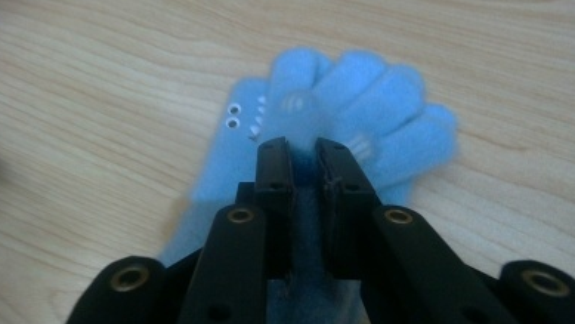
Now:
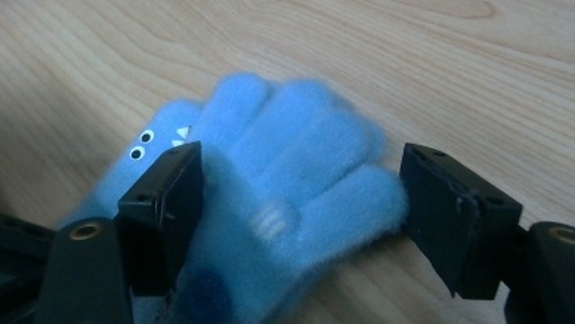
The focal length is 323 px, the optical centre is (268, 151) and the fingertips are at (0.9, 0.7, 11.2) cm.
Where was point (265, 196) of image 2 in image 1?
[351, 129]
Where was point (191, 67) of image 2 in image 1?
[228, 58]
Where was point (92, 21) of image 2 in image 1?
[103, 36]
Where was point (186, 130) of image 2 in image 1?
[265, 98]
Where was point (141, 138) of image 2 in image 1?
[229, 111]
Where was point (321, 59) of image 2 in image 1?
[339, 31]
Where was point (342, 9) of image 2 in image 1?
out of view
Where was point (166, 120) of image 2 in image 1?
[245, 93]
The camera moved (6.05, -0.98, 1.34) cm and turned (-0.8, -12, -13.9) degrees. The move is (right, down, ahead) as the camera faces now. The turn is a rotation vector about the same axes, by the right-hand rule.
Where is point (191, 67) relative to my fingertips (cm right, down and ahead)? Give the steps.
In image 1: (228, 58)
Lens distortion: small
Corrected for the turn = (228, 58) rotated by (0.8, 12, 13.9) degrees = (320, 54)
Disparity in x = 320 - 191 = 129 px
Pixels from centre = 320 - 268 = 52 px
Depth = (focal length · move right - pixels from centre · move ahead) / disparity = (323 · 6.05 - 52 · 1.34) / 129 = (1954.15 - 69.68) / 129 = 1884.47 / 129 = 14.6 cm
Right of the camera = (x - centre x) · depth / focal length = (191 - 268) · 14.6 / 323 = -3.5 cm
Down from the camera = (y - centre y) · depth / focal length = (67 - 151) · 14.6 / 323 = -3.8 cm
Offset = (right, down, depth) - fingertips = (-3.5, -3.8, 14.6) - (0.9, 0.7, 11.2) = (-4.4, -4.5, 3.4) cm
If I closed now, would that point be between the fingertips? no
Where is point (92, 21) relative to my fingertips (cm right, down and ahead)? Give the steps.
In image 1: (103, 36)
Lens distortion: small
Corrected for the turn = (103, 36) rotated by (0.8, 12, 13.9) degrees = (210, 13)
Disparity in x = 210 - 92 = 118 px
Pixels from centre = 210 - 268 = -58 px
Depth = (focal length · move right - pixels from centre · move ahead) / disparity = (323 · 6.05 - (-58) · 1.34) / 118 = (1954.15 - (-77.72)) / 118 = 2031.87 / 118 = 17.2 cm
Right of the camera = (x - centre x) · depth / focal length = (92 - 268) · 17.2 / 323 = -9.4 cm
Down from the camera = (y - centre y) · depth / focal length = (21 - 151) · 17.2 / 323 = -6.9 cm
Offset = (right, down, depth) - fingertips = (-9.4, -6.9, 17.2) - (0.9, 0.7, 11.2) = (-10.3, -7.6, 6.0) cm
If I closed now, would that point be between the fingertips? no
